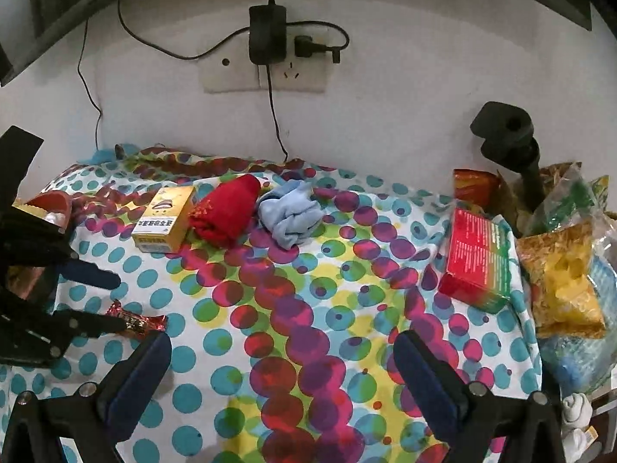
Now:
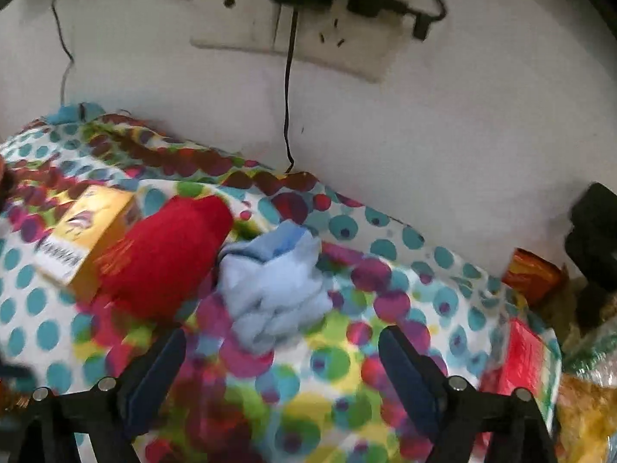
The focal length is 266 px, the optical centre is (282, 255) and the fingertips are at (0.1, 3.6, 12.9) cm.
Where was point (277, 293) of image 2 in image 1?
[292, 205]
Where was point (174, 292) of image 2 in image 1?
[237, 226]
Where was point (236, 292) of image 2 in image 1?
[270, 213]
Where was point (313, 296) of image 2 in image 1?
[312, 206]
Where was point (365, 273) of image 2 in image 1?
[342, 199]
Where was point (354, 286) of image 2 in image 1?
[339, 210]
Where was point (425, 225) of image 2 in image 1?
[381, 172]
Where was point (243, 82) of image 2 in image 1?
[244, 110]
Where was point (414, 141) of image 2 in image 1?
[356, 122]
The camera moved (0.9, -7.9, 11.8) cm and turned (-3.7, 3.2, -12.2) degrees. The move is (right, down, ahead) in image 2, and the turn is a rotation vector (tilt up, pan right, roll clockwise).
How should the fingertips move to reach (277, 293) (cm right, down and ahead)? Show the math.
Same point in image 1: (292, 205)
Lens distortion: small
With the camera's turn undone = (292, 205) rotated by (3.7, -3.2, 12.2) degrees = (290, 189)
Parallax in y = 189 - 293 = -104 px
Pixels from centre = 189 - 255 = -66 px
Depth = (focal length × move down - pixels from centre × move ahead) / parallax = (266 × (-7.9) - (-66) × 11.8) / (-104) = (-2101.4 - (-778.8)) / (-104) = -1322.6 / (-104) = 12.7 cm
Right of the camera = (x - centre x) × depth / focal length = (277 - 282) × 12.7 / 266 = -0.2 cm
Down from the camera = (y - centre y) × depth / focal length = (293 - 255) × 12.7 / 266 = 1.8 cm
From the fingertips = (right, down, depth) - fingertips = (-0.2, 1.8, 12.7) - (0.1, 3.6, 12.9) = (-0.3, -1.8, -0.2) cm
Between the fingers? maybe
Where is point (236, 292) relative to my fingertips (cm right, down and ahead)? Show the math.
Same point in image 1: (270, 213)
Lens distortion: small
With the camera's turn undone = (270, 213) rotated by (3.7, -3.2, 12.2) degrees = (266, 192)
Parallax in y = 192 - 292 = -100 px
Pixels from centre = 192 - 255 = -63 px
Depth = (focal length × move down - pixels from centre × move ahead) / parallax = (266 × (-7.9) - (-63) × 11.8) / (-100) = (-2101.4 - (-743.4)) / (-100) = -1358 / (-100) = 13.6 cm
Right of the camera = (x - centre x) × depth / focal length = (236 - 282) × 13.6 / 266 = -2.4 cm
Down from the camera = (y - centre y) × depth / focal length = (292 - 255) × 13.6 / 266 = 1.9 cm
From the fingertips = (right, down, depth) - fingertips = (-2.4, 1.9, 13.6) - (0.1, 3.6, 12.9) = (-2.5, -1.7, 0.7) cm
Between the fingers? maybe
